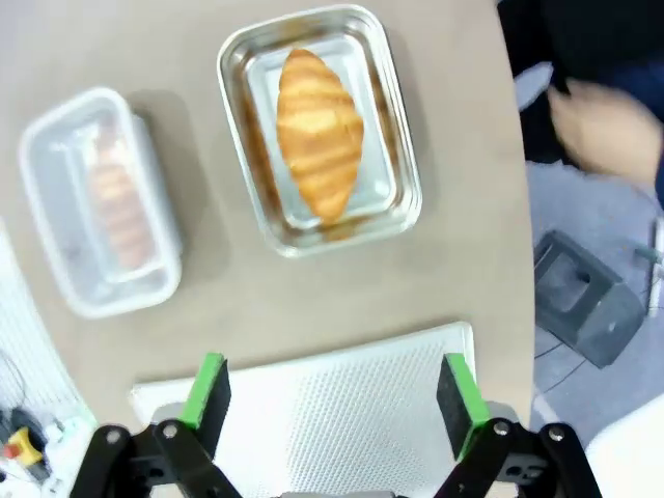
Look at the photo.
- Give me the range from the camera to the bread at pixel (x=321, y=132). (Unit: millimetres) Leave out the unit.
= 270
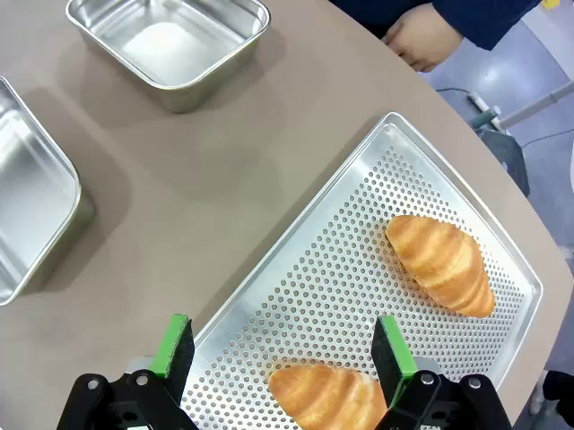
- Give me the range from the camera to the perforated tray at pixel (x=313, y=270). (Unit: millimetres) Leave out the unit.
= 271
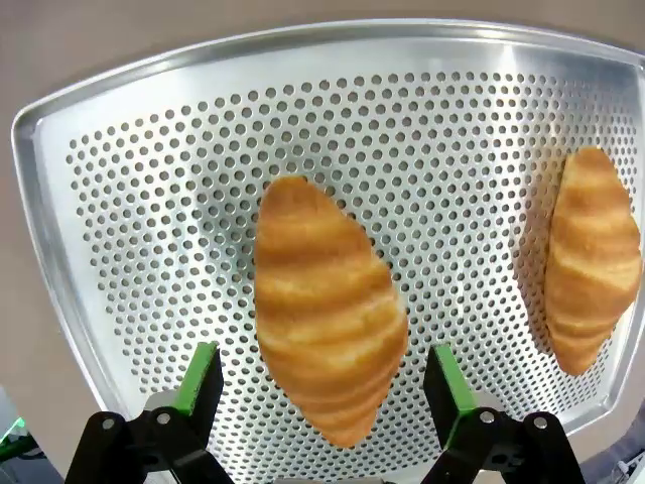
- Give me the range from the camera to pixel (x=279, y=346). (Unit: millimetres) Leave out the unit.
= 146
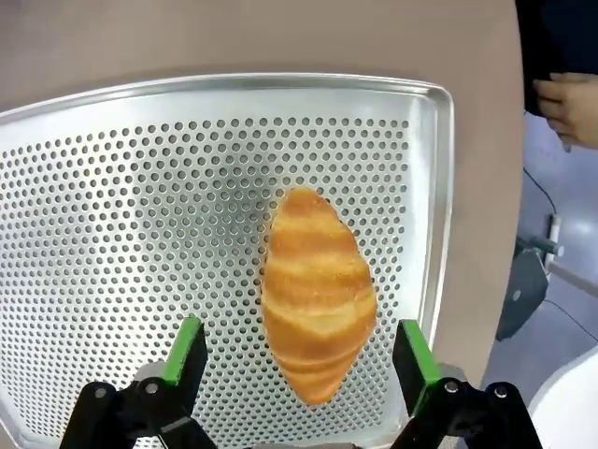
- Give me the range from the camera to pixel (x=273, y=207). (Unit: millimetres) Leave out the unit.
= 203
